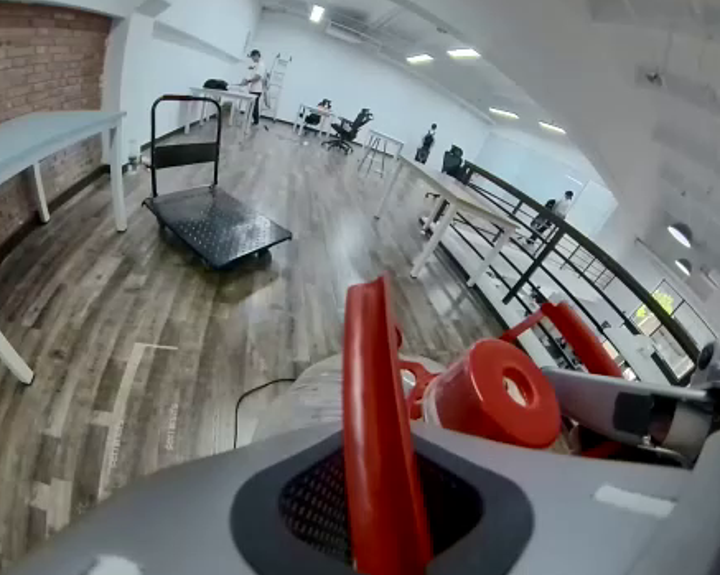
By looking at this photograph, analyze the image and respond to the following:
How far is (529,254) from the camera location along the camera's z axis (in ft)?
6.695

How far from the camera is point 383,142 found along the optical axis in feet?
19.692

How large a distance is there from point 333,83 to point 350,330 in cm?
775.5

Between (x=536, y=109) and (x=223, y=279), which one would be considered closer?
(x=223, y=279)

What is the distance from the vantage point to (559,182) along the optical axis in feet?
16.439

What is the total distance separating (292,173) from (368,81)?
500.4cm

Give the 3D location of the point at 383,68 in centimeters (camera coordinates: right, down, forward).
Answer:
(57.3, -597.1, 546.3)

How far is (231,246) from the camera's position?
49.54 inches

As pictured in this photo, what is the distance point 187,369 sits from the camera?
0.853 m

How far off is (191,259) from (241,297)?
42.4cm

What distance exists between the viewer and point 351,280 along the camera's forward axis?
1.696 m

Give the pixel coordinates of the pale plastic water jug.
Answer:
[315, 383]

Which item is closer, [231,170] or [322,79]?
[231,170]

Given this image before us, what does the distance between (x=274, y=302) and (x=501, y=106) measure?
857.3cm

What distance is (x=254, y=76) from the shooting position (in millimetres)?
3986

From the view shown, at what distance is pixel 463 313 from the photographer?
189.8 cm

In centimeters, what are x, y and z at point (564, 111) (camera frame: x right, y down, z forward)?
(235.7, -209.6, 202.1)

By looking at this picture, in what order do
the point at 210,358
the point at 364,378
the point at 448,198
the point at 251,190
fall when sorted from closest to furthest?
the point at 364,378
the point at 210,358
the point at 448,198
the point at 251,190
